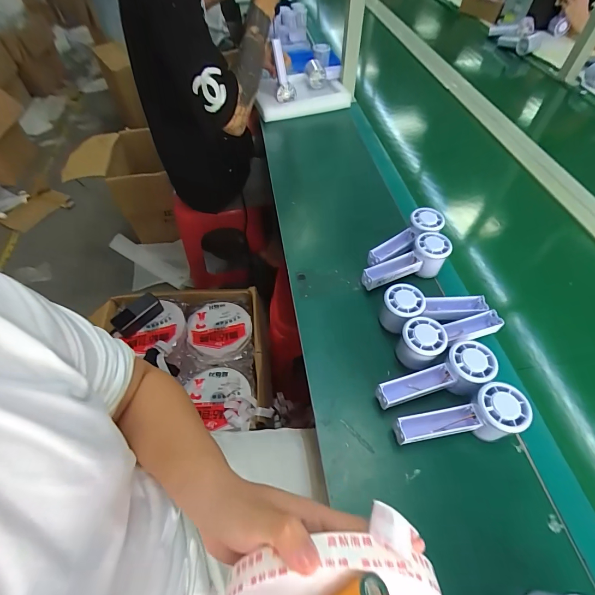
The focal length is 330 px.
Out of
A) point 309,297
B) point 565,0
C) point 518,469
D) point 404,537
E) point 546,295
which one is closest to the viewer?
point 404,537

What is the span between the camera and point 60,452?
0.23 metres

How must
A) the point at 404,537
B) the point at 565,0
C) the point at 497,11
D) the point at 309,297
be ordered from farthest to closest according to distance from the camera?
the point at 497,11
the point at 565,0
the point at 309,297
the point at 404,537

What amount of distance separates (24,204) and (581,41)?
273.1 cm

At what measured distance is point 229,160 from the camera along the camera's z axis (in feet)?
3.15

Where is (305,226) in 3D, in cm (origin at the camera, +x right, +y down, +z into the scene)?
(2.2, -19.4, 89.3)

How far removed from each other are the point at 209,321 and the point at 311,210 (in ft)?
1.52

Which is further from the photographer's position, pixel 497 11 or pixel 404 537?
pixel 497 11

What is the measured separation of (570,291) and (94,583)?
2168 millimetres

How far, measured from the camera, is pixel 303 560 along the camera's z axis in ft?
0.64

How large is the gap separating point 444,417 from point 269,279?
1.05 meters

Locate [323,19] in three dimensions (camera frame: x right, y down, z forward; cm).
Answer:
(16.4, -172.5, 203.2)

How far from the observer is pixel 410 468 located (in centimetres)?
39.5

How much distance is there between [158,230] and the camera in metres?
1.58

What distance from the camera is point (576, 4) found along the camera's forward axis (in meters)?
1.28

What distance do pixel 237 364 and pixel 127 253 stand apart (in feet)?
3.49

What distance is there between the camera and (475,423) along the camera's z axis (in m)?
0.39

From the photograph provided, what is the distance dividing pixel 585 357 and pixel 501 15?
163.1cm

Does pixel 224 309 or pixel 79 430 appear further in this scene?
pixel 224 309

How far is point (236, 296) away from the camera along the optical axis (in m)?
1.04

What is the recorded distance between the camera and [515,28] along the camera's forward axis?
49.72 inches

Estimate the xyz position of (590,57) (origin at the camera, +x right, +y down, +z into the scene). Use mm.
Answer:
(910, -745, 1018)

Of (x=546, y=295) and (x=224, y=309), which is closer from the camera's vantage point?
(x=224, y=309)
